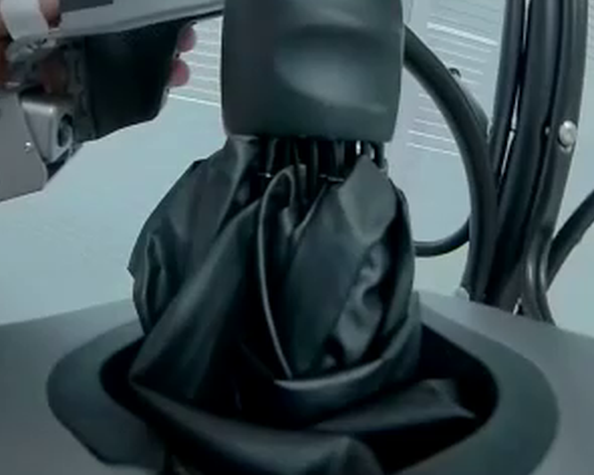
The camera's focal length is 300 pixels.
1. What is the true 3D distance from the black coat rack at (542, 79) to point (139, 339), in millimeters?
232
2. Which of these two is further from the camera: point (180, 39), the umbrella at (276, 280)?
point (180, 39)
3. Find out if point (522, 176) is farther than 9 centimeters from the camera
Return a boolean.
true
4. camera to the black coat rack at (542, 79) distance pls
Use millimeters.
137
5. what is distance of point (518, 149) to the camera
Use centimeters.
16.1
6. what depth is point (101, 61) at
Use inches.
5.5
